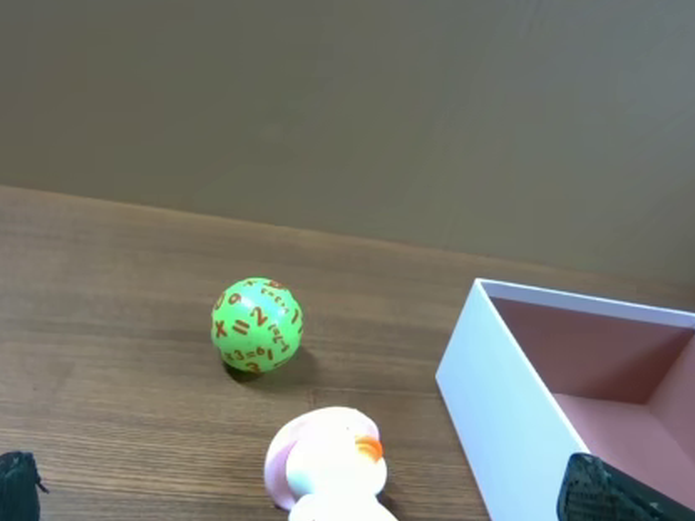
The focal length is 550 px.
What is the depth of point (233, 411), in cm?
34.9
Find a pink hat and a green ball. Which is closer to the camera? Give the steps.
Pink hat: at (337, 417), depth ≈ 29.4 cm
Green ball: at (258, 319), depth ≈ 35.2 cm
Depths: 29.4 < 35.2
Answer: pink hat
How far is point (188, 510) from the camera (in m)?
0.280
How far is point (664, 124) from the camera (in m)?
0.598
